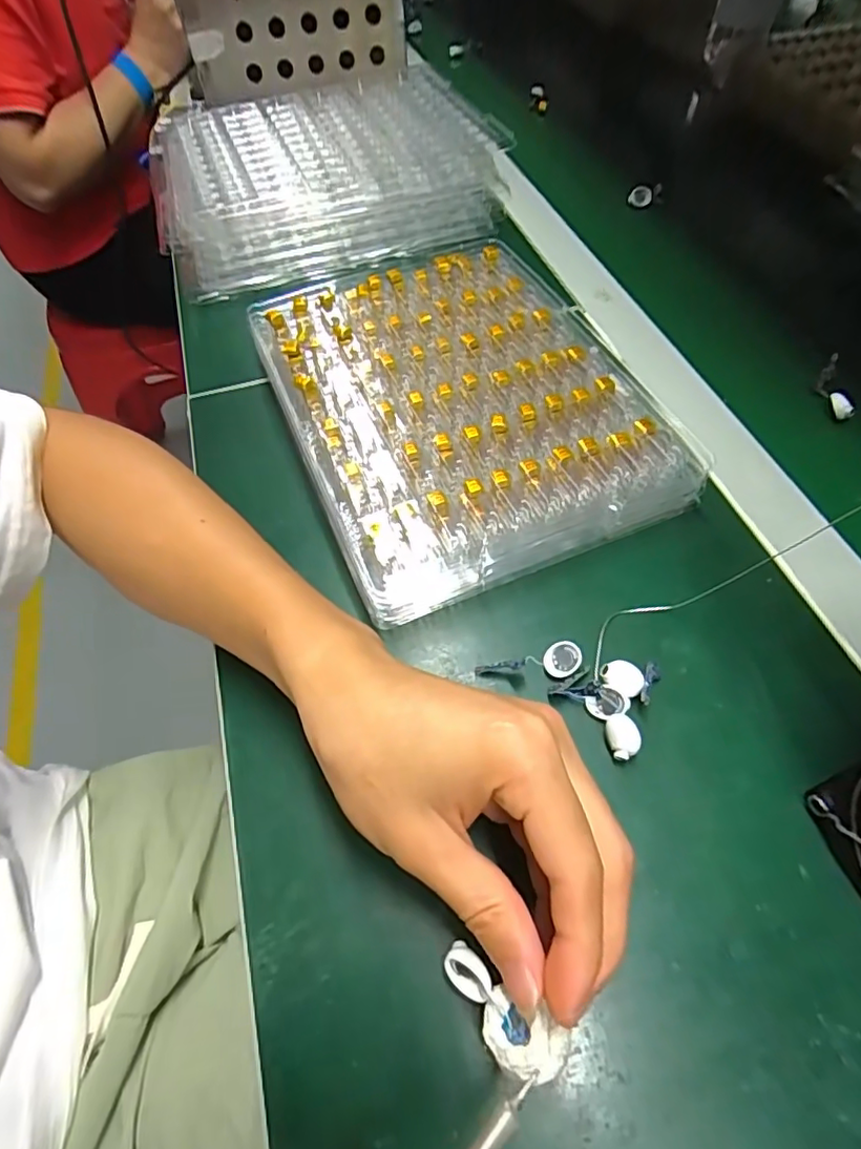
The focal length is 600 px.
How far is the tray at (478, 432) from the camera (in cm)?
37.6
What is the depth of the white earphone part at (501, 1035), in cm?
20.0
